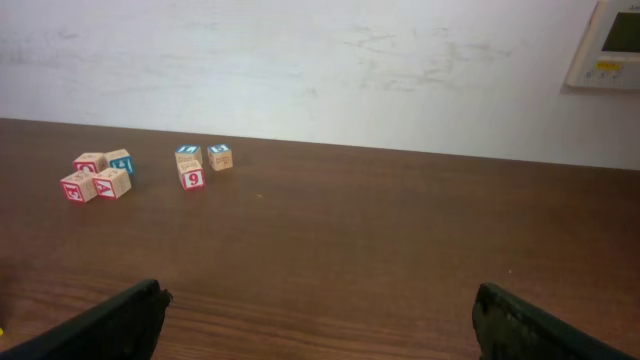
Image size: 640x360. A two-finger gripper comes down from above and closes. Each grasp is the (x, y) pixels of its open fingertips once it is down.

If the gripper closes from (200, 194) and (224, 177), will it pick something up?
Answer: No

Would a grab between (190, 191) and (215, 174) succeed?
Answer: No

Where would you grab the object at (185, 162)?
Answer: [[172, 180], [206, 173]]

